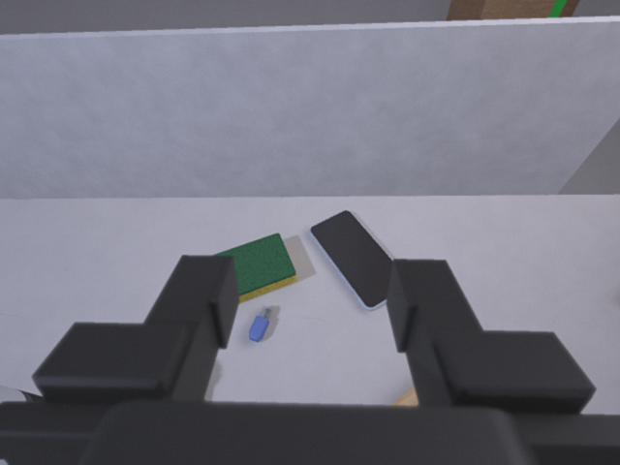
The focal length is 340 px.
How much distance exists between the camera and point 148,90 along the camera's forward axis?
0.719 meters

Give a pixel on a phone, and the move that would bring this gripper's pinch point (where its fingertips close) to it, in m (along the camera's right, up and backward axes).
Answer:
[355, 258], offset (0.058, -0.019, -0.343)

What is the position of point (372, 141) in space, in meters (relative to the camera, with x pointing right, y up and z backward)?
(0.150, 0.217, -0.815)

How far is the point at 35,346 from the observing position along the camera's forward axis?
0.401 metres

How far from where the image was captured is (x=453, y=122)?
0.765 meters

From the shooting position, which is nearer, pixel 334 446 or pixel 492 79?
pixel 334 446

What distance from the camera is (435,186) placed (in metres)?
0.935

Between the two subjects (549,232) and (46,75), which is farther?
(46,75)

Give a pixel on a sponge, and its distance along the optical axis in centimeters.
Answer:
(262, 266), 42.3 centimeters

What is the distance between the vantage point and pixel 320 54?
0.649m

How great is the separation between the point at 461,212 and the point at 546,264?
0.405 ft

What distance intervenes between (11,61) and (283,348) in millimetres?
789

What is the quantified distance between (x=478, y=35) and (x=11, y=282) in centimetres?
83.5

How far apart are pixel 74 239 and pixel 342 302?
1.295ft

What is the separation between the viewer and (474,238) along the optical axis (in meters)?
0.465

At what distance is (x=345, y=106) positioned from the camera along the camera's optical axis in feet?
2.420

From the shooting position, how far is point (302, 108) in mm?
746

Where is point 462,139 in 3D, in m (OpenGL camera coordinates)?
(0.361, 0.219, -0.804)

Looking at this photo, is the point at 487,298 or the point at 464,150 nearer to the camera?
the point at 487,298

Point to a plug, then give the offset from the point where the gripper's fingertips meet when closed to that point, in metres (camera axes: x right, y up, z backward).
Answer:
(260,325), offset (-0.059, -0.093, -0.290)
